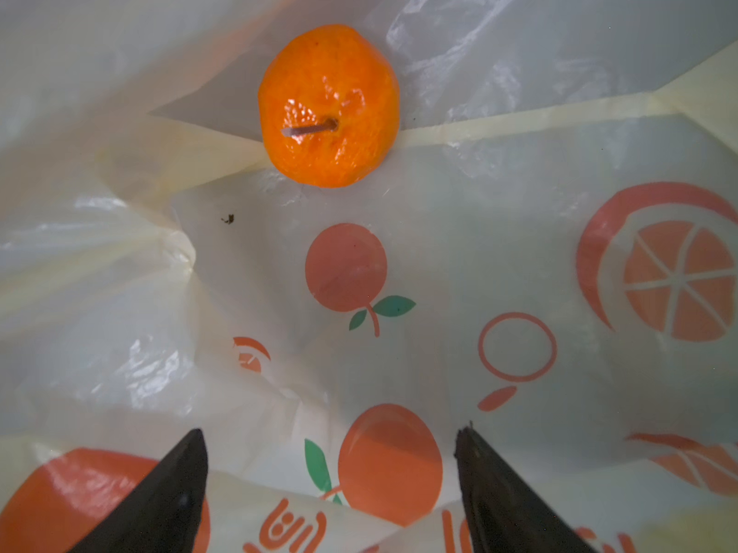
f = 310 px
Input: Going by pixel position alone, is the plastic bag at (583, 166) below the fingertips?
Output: No.
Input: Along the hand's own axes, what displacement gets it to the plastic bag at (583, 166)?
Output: 11.1 cm right, 6.4 cm up and 7.8 cm forward.
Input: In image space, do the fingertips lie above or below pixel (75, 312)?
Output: Below.
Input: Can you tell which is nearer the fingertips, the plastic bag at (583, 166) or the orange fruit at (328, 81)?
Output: The orange fruit.
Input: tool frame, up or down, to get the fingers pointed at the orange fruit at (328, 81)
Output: Up.
